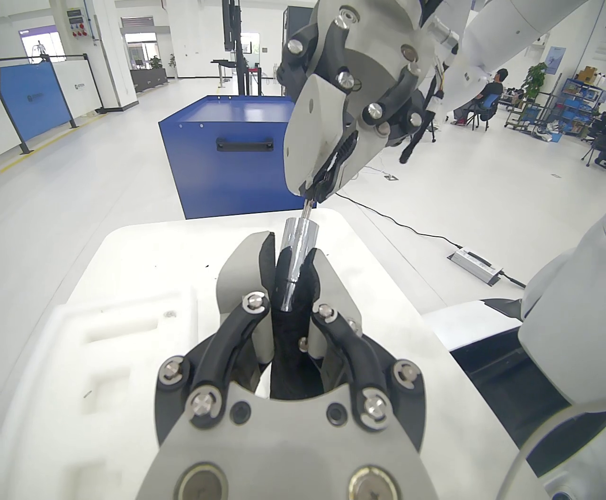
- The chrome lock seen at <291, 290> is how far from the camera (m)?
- roughly 0.11 meters
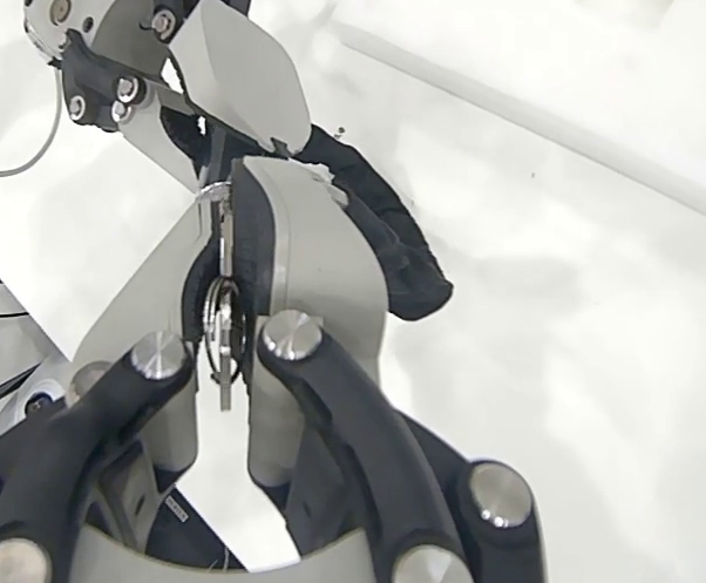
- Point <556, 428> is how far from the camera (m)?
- roughly 0.38 meters
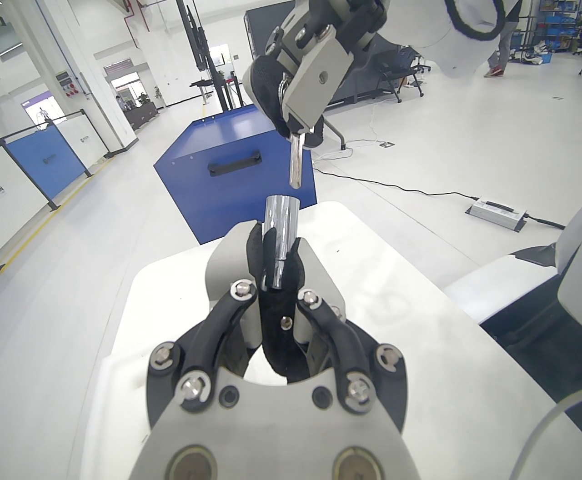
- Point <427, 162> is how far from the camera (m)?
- roughly 1.90 meters
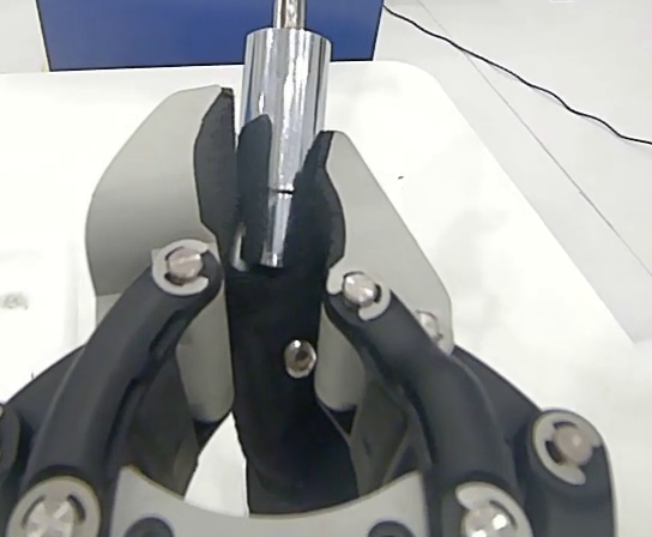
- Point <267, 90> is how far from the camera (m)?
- roughly 0.11 meters
